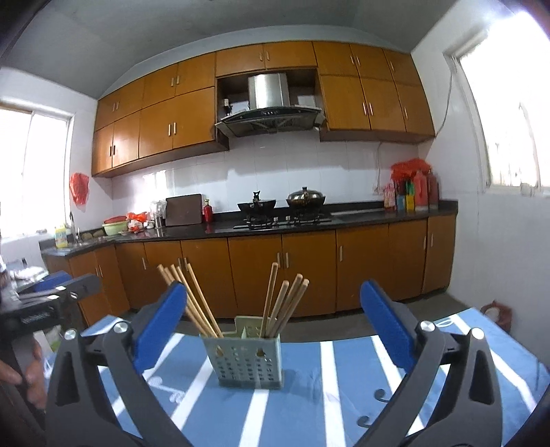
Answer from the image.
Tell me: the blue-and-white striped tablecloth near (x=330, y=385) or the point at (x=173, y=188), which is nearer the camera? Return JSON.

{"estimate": "blue-and-white striped tablecloth near (x=330, y=385)"}

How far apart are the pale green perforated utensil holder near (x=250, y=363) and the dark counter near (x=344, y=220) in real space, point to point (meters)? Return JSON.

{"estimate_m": 1.36}

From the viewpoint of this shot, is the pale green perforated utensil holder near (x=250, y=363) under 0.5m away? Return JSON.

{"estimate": true}

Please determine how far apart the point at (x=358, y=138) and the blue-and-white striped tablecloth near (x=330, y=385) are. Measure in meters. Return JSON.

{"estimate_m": 1.94}

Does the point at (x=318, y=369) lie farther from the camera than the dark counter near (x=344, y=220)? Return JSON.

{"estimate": false}

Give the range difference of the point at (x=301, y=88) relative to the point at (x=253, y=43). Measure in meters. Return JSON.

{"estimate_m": 0.37}

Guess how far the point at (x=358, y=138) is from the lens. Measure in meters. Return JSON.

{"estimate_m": 1.75}

